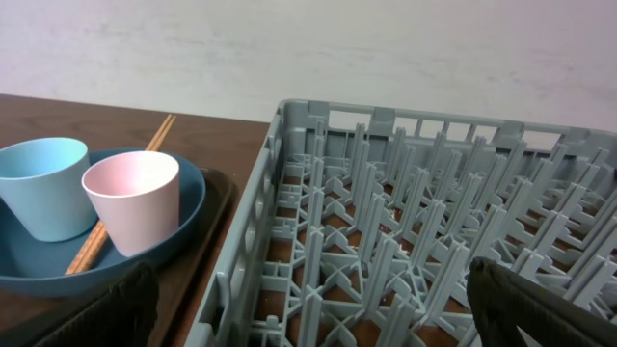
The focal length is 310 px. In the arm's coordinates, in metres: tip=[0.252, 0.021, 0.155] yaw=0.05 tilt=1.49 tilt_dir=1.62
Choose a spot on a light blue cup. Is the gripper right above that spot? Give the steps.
Light blue cup: pixel (43, 163)
Going straight down, the gripper lands: below the picture
Error right in the picture ≈ -0.260 m
Error up in the picture ≈ 0.206 m
Picture right, in the arm's axes = (cos(yaw), sin(yaw)) = (cos(0.05), sin(0.05)) = (0.999, 0.050)
Picture up, in the arm's axes = (-sin(yaw), cos(yaw)) = (-0.050, 0.999)
Move = error right · picture right + error up · picture up = -0.260 · (0.999, 0.050) + 0.206 · (-0.050, 0.999) = (-0.270, 0.193) m
New position = tip + move = (0.252, 0.021) + (-0.270, 0.193) = (-0.018, 0.214) m
Length of the move = √((-0.270)² + 0.193²) = 0.332 m
Lined up (within 0.02 m)? 0.332 ≥ 0.02, so no
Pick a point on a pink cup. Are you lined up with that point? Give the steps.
Pink cup: pixel (131, 182)
Going straight down, the gripper lands: below the picture
Error right in the picture ≈ -0.168 m
Error up in the picture ≈ 0.194 m
Picture right, in the arm's axes = (cos(yaw), sin(yaw)) = (cos(0.05), sin(0.05)) = (0.999, 0.050)
Picture up, in the arm's axes = (-sin(yaw), cos(yaw)) = (-0.050, 0.999)
Move = error right · picture right + error up · picture up = -0.168 · (0.999, 0.050) + 0.194 · (-0.050, 0.999) = (-0.178, 0.185) m
New position = tip + move = (0.252, 0.021) + (-0.178, 0.185) = (0.074, 0.206) m
Length of the move = √((-0.178)² + 0.185²) = 0.257 m
Lined up (within 0.02 m)? 0.257 ≥ 0.02, so no
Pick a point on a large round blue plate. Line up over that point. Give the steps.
Large round blue plate: pixel (35, 260)
Going straight down, the gripper lands: below the picture
Error right in the picture ≈ -0.242 m
Error up in the picture ≈ 0.140 m
Picture right, in the arm's axes = (cos(yaw), sin(yaw)) = (cos(0.05), sin(0.05)) = (0.999, 0.050)
Picture up, in the arm's axes = (-sin(yaw), cos(yaw)) = (-0.050, 0.999)
Move = error right · picture right + error up · picture up = -0.242 · (0.999, 0.050) + 0.140 · (-0.050, 0.999) = (-0.249, 0.128) m
New position = tip + move = (0.252, 0.021) + (-0.249, 0.128) = (0.003, 0.149) m
Length of the move = √((-0.249)² + 0.128²) = 0.280 m
Lined up already (within 0.02 m)? 0.280 ≥ 0.02, so no
